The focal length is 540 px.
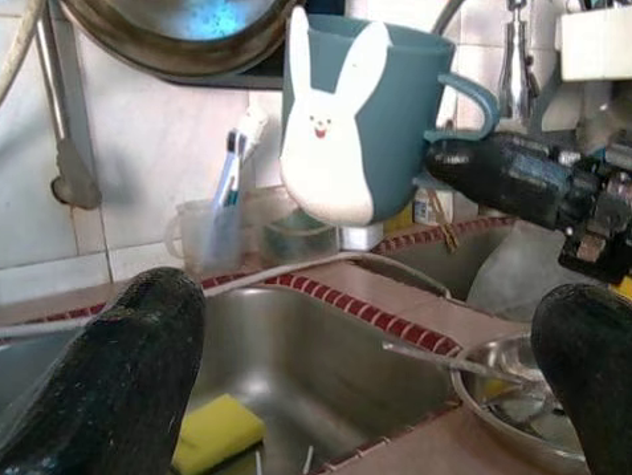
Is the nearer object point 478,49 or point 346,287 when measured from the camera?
point 346,287

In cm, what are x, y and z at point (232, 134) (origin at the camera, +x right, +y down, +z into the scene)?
(-8.8, -10.7, 56.5)

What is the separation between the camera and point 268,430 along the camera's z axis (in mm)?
574

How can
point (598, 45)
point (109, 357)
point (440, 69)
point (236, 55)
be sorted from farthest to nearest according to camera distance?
point (598, 45) → point (236, 55) → point (440, 69) → point (109, 357)

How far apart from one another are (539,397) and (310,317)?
0.292 meters

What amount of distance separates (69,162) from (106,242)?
12.7 centimetres

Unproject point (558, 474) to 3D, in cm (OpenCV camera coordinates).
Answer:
(12.7, 12.4, 26.8)

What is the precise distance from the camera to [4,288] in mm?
549

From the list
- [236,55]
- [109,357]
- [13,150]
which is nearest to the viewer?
[109,357]

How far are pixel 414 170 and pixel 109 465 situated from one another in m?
0.226

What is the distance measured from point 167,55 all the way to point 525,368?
45.0cm

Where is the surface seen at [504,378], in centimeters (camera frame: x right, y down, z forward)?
(11.6, 8.7, 32.2)

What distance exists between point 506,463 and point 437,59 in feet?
0.700

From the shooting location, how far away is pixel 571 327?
89 millimetres

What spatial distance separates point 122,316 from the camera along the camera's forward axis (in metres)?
0.075

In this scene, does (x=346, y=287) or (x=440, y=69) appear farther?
(x=346, y=287)

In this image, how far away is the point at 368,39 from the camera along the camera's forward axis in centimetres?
23.0

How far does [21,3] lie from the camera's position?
519mm

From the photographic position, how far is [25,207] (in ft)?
1.794

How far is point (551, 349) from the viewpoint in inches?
3.73

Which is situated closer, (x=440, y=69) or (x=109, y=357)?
(x=109, y=357)

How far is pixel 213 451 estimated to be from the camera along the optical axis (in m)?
0.521

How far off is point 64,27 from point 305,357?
1.362 feet
